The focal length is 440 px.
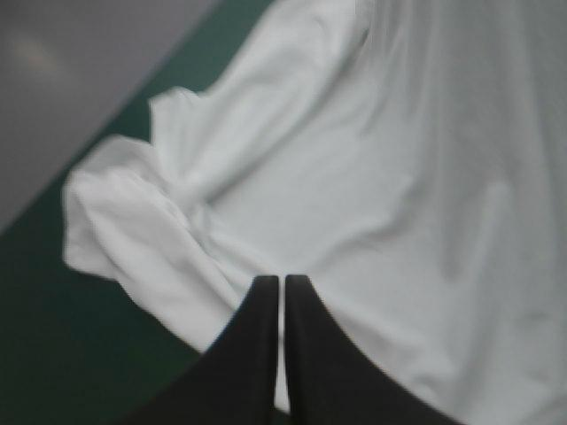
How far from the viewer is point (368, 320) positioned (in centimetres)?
31.2

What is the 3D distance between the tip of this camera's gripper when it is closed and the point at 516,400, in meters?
0.208

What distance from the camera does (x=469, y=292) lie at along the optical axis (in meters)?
0.289

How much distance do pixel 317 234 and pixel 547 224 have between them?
0.160m

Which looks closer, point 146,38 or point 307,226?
point 307,226

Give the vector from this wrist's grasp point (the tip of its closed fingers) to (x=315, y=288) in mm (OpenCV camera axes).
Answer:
(26, 44, 219)

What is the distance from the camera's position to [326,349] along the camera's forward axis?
0.263 ft

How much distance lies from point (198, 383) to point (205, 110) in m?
0.455

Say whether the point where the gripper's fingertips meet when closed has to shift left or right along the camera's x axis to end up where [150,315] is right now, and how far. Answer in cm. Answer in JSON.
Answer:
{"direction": "left", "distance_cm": 12.2}

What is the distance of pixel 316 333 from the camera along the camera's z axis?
0.086m

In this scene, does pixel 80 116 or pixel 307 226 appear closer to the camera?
pixel 307 226

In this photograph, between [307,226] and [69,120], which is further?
[69,120]

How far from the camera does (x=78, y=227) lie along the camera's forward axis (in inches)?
20.23

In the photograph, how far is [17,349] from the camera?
468 millimetres

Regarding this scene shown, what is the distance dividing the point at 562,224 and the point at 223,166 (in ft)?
0.963

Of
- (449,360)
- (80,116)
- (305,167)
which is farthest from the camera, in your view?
(80,116)

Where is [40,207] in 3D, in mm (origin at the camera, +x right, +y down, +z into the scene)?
(-311, 22, 575)

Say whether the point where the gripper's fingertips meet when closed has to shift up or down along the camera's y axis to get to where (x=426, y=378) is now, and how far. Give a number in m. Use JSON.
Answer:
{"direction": "down", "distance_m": 0.087}

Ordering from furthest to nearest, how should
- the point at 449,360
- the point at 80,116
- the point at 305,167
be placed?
the point at 80,116 → the point at 305,167 → the point at 449,360

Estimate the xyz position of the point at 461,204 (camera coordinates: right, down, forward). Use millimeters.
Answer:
(126, 9, 306)

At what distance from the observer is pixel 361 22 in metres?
0.430

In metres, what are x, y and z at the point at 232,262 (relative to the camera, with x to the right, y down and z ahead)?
(-0.042, 0.064, 0.390)

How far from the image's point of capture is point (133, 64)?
62.2 centimetres

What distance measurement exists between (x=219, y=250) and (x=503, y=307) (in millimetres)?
235

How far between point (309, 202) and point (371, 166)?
0.206ft

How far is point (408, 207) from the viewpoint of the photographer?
326mm
